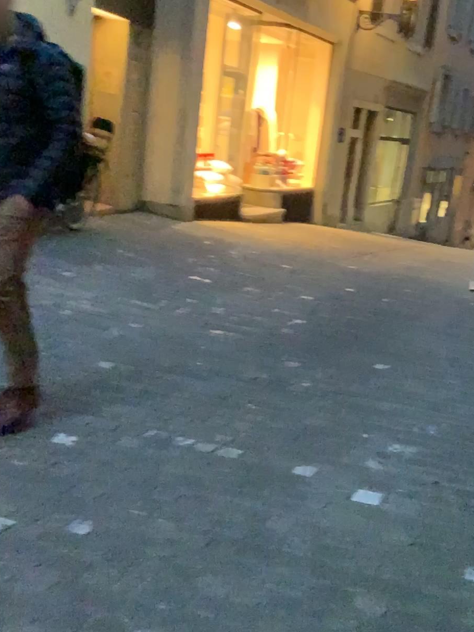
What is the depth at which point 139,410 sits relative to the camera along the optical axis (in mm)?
3595

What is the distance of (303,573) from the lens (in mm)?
2384

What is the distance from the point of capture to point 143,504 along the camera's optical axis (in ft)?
9.01

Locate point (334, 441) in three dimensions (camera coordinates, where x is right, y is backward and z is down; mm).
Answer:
(408, -3423, 522)

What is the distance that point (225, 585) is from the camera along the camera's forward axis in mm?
2292

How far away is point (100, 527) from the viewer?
2.56m

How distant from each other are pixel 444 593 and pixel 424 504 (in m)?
0.60

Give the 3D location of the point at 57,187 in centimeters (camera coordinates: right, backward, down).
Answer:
(-67, -318, -48)

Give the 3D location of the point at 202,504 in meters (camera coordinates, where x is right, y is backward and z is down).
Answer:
(-0.12, -2.78, 0.63)

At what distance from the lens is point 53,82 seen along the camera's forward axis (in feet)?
10.1

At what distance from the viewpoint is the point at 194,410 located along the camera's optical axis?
3656 mm

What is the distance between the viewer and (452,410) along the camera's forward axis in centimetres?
395

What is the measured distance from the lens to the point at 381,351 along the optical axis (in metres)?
4.93
